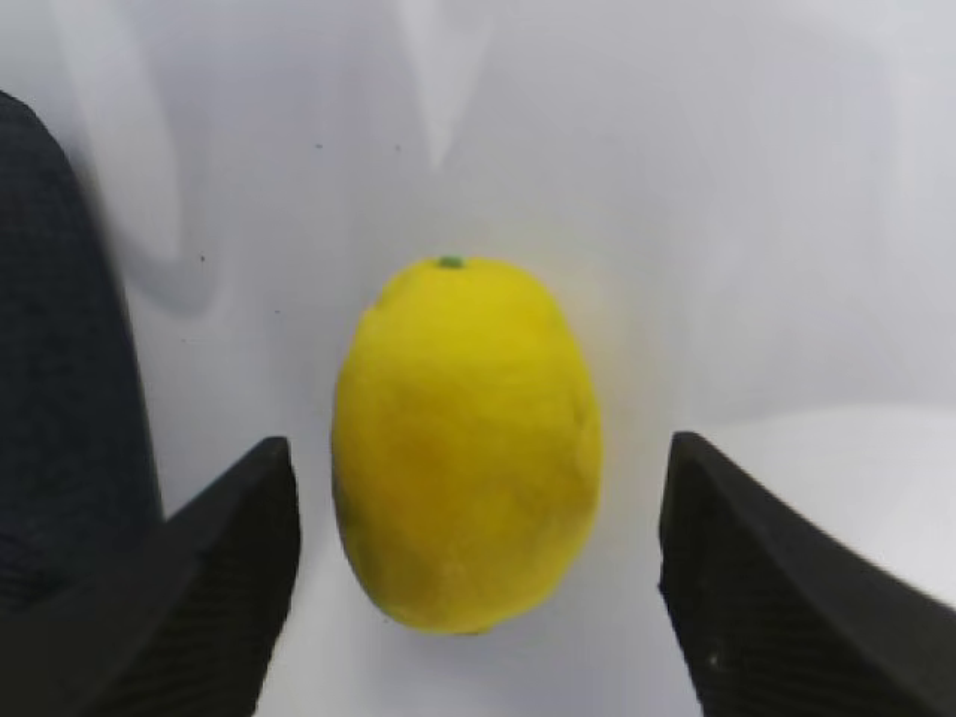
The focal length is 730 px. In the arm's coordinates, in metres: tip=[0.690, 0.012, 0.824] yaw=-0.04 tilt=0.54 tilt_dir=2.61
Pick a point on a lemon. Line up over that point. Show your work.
Lemon: at (466, 429)
Where the gripper would land: (474, 484)
Offset right in the image ≈ 0.002 m
Offset up in the image ≈ 0.011 m
Image right, in the arm's axes = (cos(yaw), sin(yaw)) = (cos(-0.04), sin(-0.04)) = (0.999, -0.040)
Image up, in the arm's axes = (-sin(yaw), cos(yaw)) = (0.040, 0.999)
Move = offset right · image right + offset up · image up = 0.002 · (0.999, -0.040) + 0.011 · (0.040, 0.999) = (0.002, 0.011) m
New position = tip + move = (0.690, 0.012) + (0.002, 0.011) = (0.692, 0.023) m
Distance to move = √(0.002² + 0.011²) = 0.011 m
Already lined up (within 0.02 m)? 0.011 < 0.02, so yes
